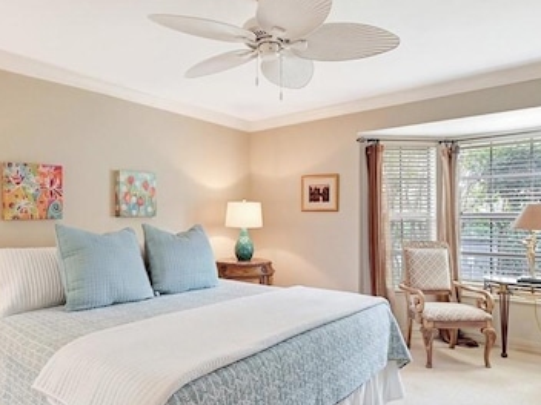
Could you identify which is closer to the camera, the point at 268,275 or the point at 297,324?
the point at 297,324

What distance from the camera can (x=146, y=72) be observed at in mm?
3323

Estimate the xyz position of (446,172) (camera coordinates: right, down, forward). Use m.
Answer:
(1.90, -0.32, 4.73)

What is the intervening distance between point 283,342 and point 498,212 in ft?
11.7

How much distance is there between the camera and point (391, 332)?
289 cm

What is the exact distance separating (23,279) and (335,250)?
3.17 meters

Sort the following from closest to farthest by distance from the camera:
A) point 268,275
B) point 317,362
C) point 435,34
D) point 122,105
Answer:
point 317,362
point 435,34
point 122,105
point 268,275

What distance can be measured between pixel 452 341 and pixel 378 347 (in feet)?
6.93

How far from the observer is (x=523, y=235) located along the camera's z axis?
4.47 m

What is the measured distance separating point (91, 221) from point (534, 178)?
4349 mm

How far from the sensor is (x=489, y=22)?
8.89 feet

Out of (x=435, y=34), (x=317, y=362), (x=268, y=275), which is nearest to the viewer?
(x=317, y=362)

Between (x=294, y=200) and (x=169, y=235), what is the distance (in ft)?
6.52

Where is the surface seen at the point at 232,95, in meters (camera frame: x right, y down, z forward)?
(-0.39, -1.05, 4.05)

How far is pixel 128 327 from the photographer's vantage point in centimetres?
197

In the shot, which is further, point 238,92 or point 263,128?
point 263,128

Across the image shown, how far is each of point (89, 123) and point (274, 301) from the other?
2206 millimetres

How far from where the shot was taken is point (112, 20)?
2.42 metres

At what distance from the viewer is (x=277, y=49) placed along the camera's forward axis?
2.23 meters

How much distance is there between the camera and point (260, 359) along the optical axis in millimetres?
1783

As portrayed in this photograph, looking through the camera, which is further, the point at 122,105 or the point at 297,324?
the point at 122,105

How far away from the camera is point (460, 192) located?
4768mm

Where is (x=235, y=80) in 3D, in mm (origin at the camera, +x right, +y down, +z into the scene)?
(-321, -1060, 3579)
